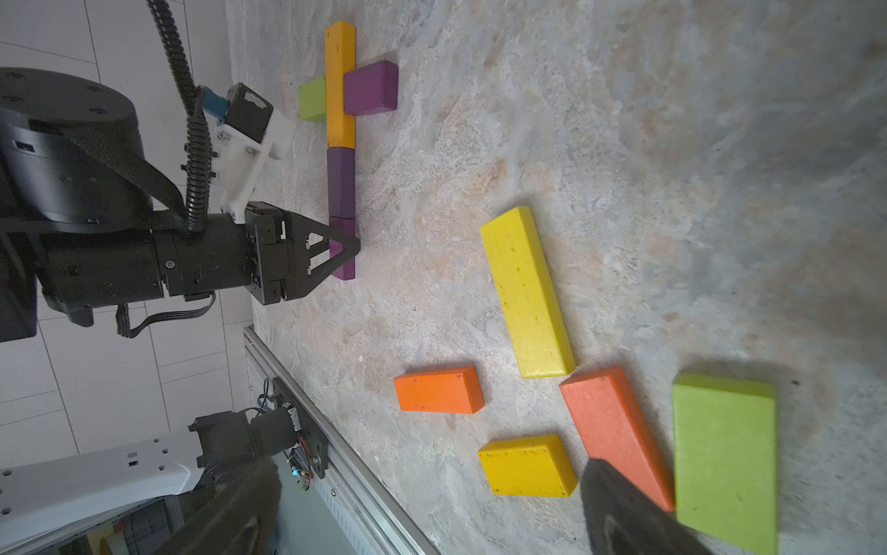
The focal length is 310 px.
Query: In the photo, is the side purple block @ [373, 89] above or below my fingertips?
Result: Above.
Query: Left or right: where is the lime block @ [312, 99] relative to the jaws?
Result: Left.
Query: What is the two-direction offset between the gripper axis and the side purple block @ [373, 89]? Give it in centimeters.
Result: Left 5cm, then up 11cm.
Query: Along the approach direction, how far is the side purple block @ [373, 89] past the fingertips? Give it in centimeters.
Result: Approx. 23cm.
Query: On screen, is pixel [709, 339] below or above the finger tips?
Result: Above.
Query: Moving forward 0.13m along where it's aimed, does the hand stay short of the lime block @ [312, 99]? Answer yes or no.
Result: Yes.
